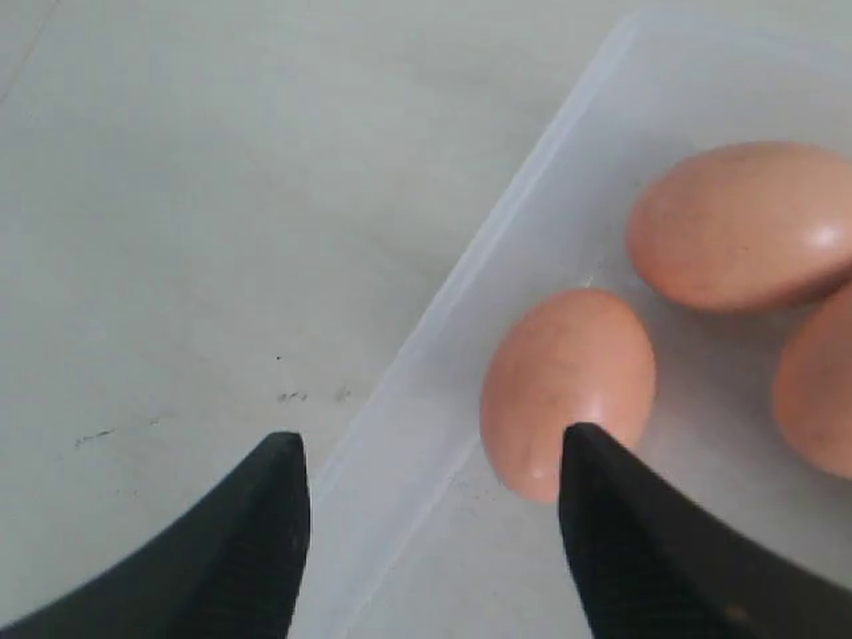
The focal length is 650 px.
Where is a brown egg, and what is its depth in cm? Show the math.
Position in the image: (571, 392)
Edge pixels: (485, 444), (646, 333)
Apparent size = sqrt((646 - 485)^2 + (444 - 333)^2) = 196 px
Real size ≈ 5.0 cm
Depth = focal length * real size / apparent size = 650 * 5.0 / 196 = 16.6 cm
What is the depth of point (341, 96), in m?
0.29
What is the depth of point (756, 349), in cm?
18.0
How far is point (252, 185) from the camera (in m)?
0.31
